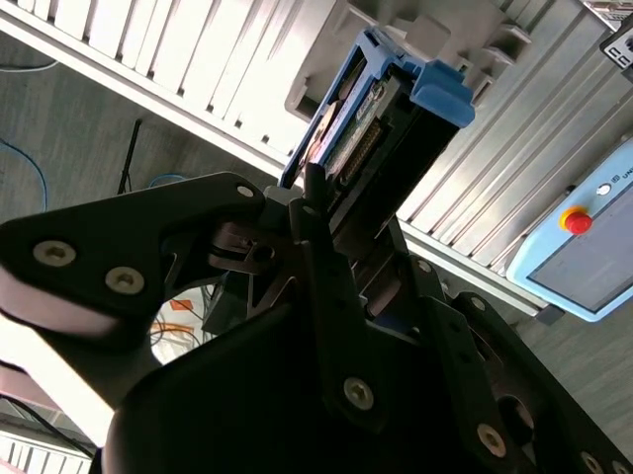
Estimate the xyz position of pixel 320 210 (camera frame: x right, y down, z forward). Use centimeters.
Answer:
(0.2, -0.8, 12.2)

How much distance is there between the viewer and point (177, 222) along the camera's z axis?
0.300 ft

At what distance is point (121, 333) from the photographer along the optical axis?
6.9 cm

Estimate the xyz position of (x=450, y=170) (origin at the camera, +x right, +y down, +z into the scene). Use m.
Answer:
(0.185, -0.089, 0.535)

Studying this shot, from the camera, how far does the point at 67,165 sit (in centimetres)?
144.5

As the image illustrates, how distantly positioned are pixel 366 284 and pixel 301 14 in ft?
1.34

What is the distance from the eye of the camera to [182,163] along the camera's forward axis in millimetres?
1430

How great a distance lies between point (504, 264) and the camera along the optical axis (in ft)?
2.01

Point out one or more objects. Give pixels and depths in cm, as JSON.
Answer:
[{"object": "disk", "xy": [387, 117], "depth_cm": 11.9}]

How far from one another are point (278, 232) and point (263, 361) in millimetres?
48

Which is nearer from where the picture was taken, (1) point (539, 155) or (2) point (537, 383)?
(2) point (537, 383)

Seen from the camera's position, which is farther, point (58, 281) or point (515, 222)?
point (515, 222)

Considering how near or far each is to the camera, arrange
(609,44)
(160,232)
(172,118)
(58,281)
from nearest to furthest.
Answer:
(58,281)
(160,232)
(609,44)
(172,118)

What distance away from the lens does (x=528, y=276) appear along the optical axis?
0.58 m

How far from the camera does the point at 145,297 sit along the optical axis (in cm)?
7.1

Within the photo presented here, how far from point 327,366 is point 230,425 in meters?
0.02

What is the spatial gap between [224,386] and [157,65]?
1.644ft

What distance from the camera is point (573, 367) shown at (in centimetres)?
198.9
